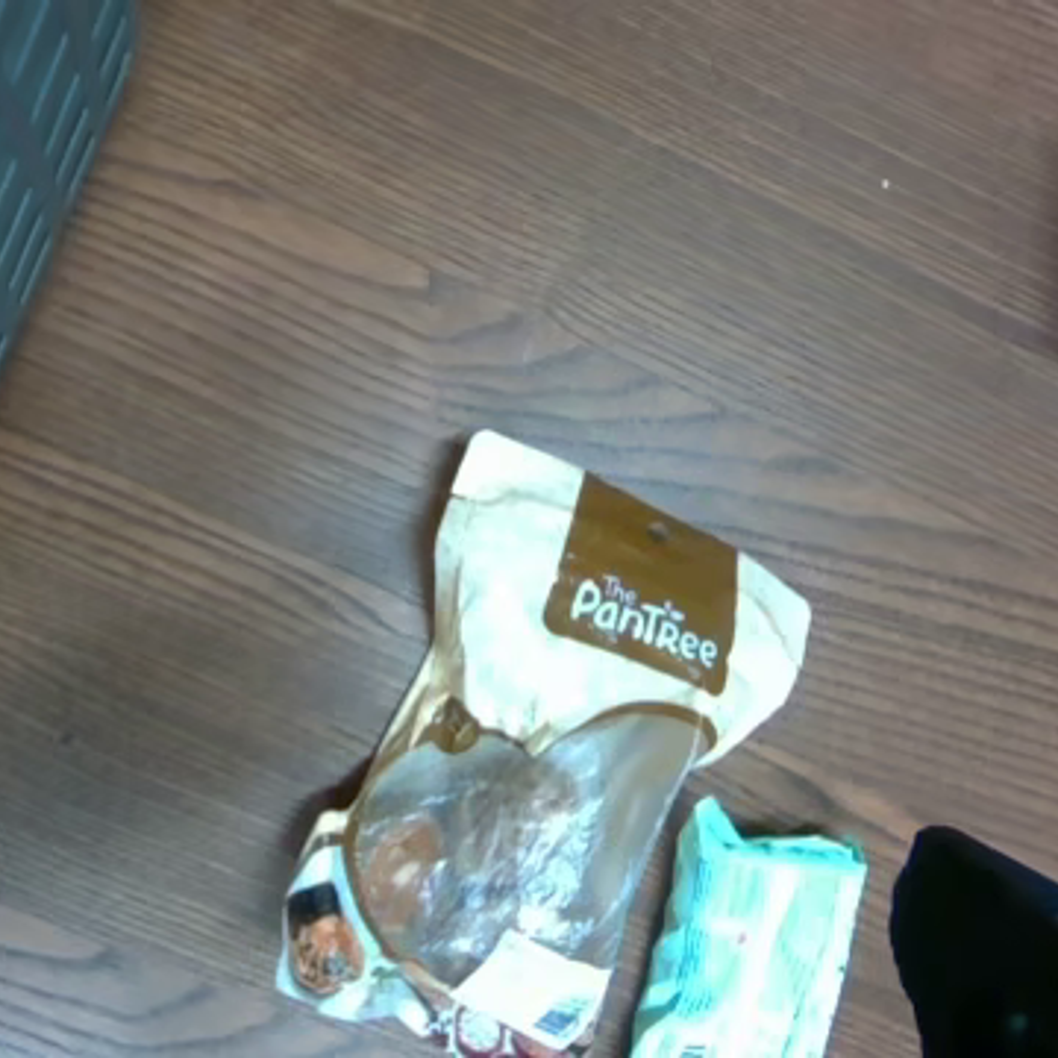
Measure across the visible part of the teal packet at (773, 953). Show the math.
Actual size: about 7.1 cm
Edge pixels: (667, 927), (843, 970)
Size in the image = sqrt((843 - 667)^2 + (970 - 927)^2) = 181 px
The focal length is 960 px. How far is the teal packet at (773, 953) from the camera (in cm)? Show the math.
Distance = focal length * actual size / size in the image = 960 * 7.1 / 181 = 37.7 cm
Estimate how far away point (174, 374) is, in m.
0.362
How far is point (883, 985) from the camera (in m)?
0.391
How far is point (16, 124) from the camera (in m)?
0.260
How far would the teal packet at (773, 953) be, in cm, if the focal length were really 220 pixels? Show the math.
Distance = focal length * actual size / size in the image = 220 * 7.1 / 181 = 8.6 cm
